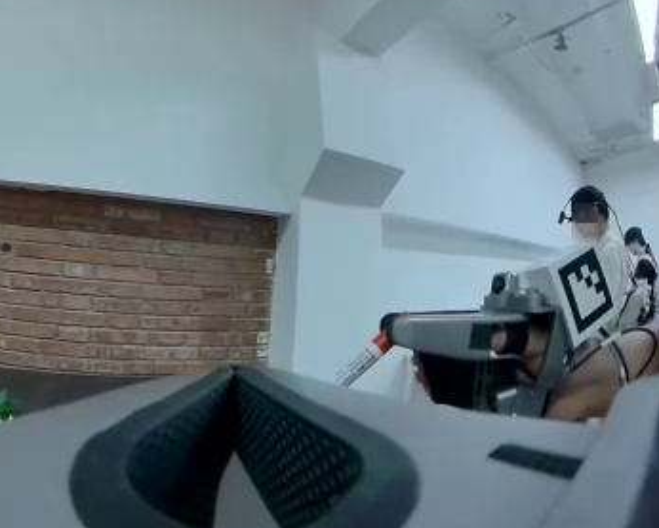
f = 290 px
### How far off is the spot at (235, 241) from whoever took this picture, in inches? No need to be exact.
44 in, roughly.

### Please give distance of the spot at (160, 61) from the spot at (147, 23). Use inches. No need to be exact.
Just about 8 in.

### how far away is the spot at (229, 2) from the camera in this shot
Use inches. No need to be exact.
Around 36 in.

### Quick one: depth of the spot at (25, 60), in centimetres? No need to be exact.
Close to 46 cm.

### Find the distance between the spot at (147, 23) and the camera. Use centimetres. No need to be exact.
I'd say 72 cm.

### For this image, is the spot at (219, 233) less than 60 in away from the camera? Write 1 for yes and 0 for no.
1

